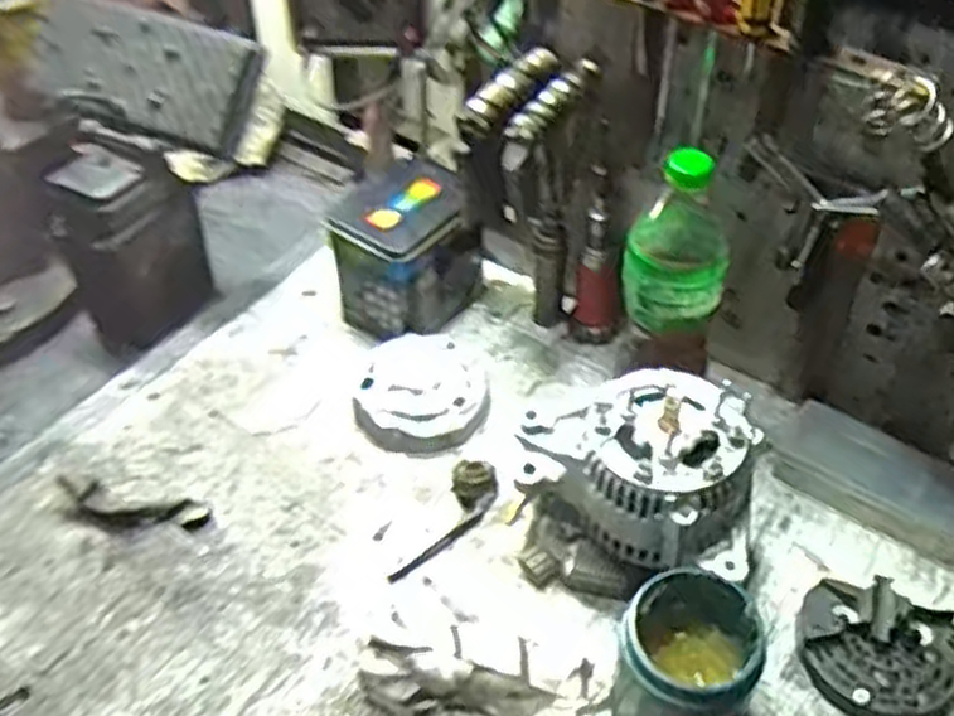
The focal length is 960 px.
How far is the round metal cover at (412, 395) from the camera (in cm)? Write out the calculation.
Endpoints: (352, 395), (489, 395)
Real size: about 12.1 cm
Size in pixels = 489 - 352 = 137 px
Distance from the camera = focal length * real size / size in pixels = 960 * 12.1 / 137 = 84.8 cm
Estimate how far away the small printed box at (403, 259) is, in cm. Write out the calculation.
Endpoints: (398, 159), (398, 337)
Real size: about 16.8 cm
Size in pixels = 337 - 159 = 178 px
Distance from the camera = focal length * real size / size in pixels = 960 * 16.8 / 178 = 90.6 cm
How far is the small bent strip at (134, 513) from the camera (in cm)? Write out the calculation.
Endpoints: (56, 483), (212, 517)
Real size: about 12.5 cm
Size in pixels = sqrt((212 - 56)^2 + (517 - 483)^2) = 160 px
Distance from the camera = focal length * real size / size in pixels = 960 * 12.5 / 160 = 75.0 cm
